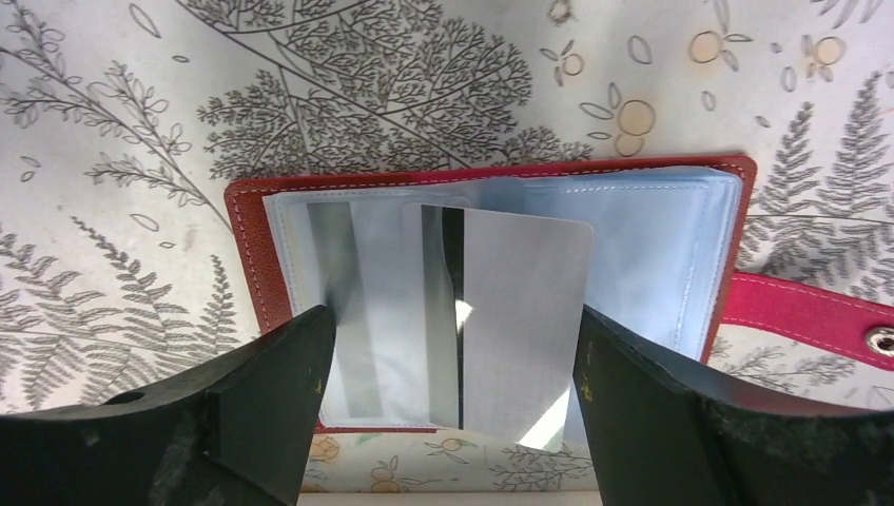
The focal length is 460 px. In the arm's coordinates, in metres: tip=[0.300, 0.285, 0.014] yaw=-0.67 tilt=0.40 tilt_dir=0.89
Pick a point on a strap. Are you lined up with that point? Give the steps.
Strap: at (812, 316)
Going straight down, the gripper lands at: (448, 314)
Offset right in the image ≈ 0.125 m
Offset up in the image ≈ -0.006 m
Image right, in the arm's axes = (cos(yaw), sin(yaw)) = (cos(-0.67), sin(-0.67)) = (0.784, -0.621)
Image up, in the arm's axes = (-sin(yaw), cos(yaw)) = (0.621, 0.784)
Move = offset right · image right + offset up · image up = 0.125 · (0.784, -0.621) + (-0.006) · (0.621, 0.784) = (0.094, -0.082) m
New position = tip + move = (0.300, 0.285) + (0.094, -0.082) = (0.394, 0.203) m
Distance to move = √(0.094² + (-0.082)²) = 0.125 m
Lined up (within 0.02 m)? 0.125 ≥ 0.02, so no
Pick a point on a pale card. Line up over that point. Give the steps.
Pale card: at (524, 316)
Going straight down, the gripper lands at: (448, 314)
Offset right in the image ≈ 0.023 m
Offset up in the image ≈ 0.007 m
Image right, in the arm's axes = (cos(yaw), sin(yaw)) = (cos(-0.67), sin(-0.67)) = (0.784, -0.621)
Image up, in the arm's axes = (-sin(yaw), cos(yaw)) = (0.621, 0.784)
Move = offset right · image right + offset up · image up = 0.023 · (0.784, -0.621) + 0.007 · (0.621, 0.784) = (0.022, -0.009) m
New position = tip + move = (0.300, 0.285) + (0.022, -0.009) = (0.322, 0.276) m
Distance to move = √(0.022² + (-0.009)²) = 0.024 m
Already lined up (within 0.02 m)? 0.024 ≥ 0.02, so no
